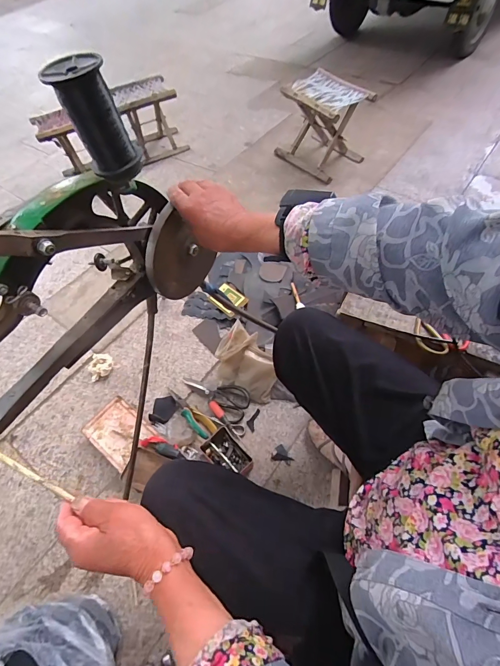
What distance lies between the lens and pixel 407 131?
1343 mm

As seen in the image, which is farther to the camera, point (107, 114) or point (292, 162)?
point (292, 162)

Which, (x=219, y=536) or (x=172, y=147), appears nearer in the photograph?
(x=219, y=536)

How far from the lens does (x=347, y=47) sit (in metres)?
1.783

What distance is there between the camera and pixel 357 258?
12.96 inches

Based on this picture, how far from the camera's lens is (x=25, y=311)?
35.3 centimetres

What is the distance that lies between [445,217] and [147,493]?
1.503 feet

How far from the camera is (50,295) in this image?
1144 mm

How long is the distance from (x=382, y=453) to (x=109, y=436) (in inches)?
25.65

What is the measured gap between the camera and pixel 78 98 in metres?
0.315

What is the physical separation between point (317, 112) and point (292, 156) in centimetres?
24.1

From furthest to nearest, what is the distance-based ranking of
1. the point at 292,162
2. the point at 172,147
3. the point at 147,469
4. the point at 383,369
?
the point at 172,147
the point at 292,162
the point at 147,469
the point at 383,369

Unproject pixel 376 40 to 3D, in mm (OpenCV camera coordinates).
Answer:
(661, -1529, 1745)

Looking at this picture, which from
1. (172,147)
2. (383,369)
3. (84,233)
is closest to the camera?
(84,233)

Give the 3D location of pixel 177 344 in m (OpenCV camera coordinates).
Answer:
(-0.215, 0.035, 0.996)

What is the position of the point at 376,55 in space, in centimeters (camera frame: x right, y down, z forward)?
(64.4, -141.1, 169.9)

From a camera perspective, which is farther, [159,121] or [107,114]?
[159,121]

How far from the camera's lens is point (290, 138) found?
1.422 metres

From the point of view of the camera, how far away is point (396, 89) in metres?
1.482

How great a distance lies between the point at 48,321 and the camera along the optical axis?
106.4 cm

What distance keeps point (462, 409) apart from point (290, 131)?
1479mm

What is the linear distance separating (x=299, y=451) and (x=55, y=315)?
0.864 meters

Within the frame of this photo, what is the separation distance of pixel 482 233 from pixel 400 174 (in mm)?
1179
